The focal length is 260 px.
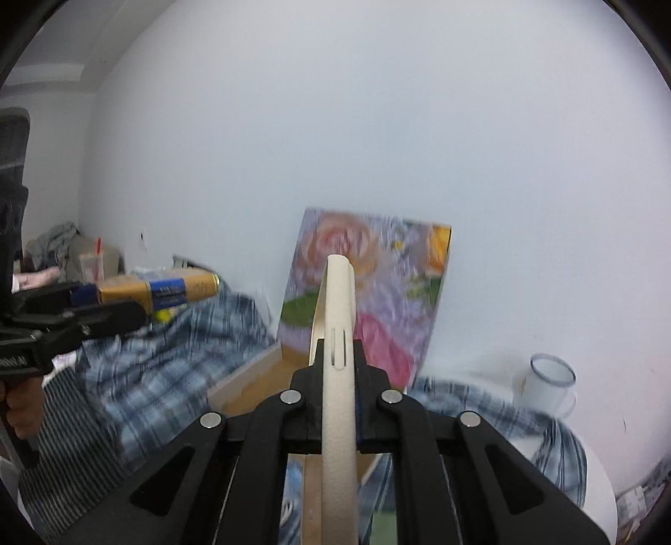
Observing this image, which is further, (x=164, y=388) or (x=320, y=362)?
(x=164, y=388)

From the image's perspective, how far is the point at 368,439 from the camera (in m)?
0.066

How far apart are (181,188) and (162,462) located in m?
0.900

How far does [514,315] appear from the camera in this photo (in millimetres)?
428

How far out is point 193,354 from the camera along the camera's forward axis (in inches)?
16.90

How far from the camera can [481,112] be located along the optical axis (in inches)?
14.59

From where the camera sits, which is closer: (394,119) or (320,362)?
(320,362)

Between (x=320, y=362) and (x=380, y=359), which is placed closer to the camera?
(x=320, y=362)

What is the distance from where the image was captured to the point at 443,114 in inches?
15.89

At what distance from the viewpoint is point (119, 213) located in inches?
38.86

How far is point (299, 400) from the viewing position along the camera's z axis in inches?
3.09

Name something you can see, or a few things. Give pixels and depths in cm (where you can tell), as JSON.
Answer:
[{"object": "phone case", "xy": [338, 335], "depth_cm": 9.7}, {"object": "flower panel", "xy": [386, 293], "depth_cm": 44.8}, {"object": "clear cup", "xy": [550, 383]}, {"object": "cigarette pack", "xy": [160, 291], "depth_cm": 13.0}, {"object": "white tabletop", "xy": [592, 474]}, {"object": "plaid cloth", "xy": [168, 368], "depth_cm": 37.4}]

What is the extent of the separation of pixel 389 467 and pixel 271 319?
48.3 cm

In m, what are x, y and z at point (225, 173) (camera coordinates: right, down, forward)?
(-0.305, -0.298, 0.634)

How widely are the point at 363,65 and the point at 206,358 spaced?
0.704 metres

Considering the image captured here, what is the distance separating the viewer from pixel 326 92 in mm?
480

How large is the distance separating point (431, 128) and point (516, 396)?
1.796 ft

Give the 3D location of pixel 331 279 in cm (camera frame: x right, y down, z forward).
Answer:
(-0.1, 0.0, 11.9)
